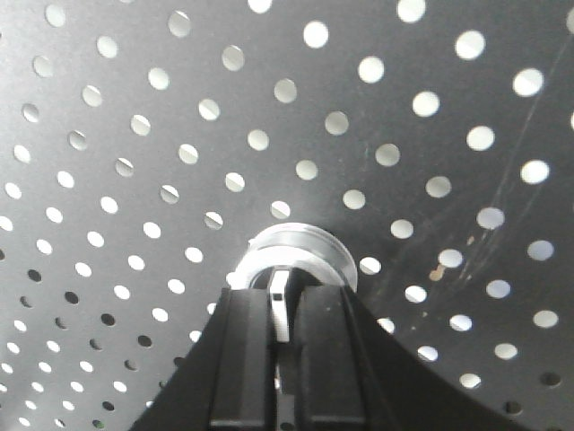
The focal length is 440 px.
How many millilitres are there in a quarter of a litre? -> 250 millilitres
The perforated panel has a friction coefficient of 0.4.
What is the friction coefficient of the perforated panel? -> 0.4
Does point x=282, y=30 fall at a range of less than 5 centimetres from the camera? Reply YES or NO. -> NO
Is point x=569, y=24 nearer the camera than point x=26, y=253, or is it the reverse? Tell me briefly. -> Closer: point x=569, y=24
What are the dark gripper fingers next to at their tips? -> The tips of the fingers are next to a round, shiny metal part.
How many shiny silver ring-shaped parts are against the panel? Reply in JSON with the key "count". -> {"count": 1}
Which has more distance from the camera: the pegboard seen at x=431, y=108 or point x=119, y=156? Tell me briefly. -> It would be point x=119, y=156.
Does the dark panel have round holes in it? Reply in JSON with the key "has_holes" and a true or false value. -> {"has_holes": true}
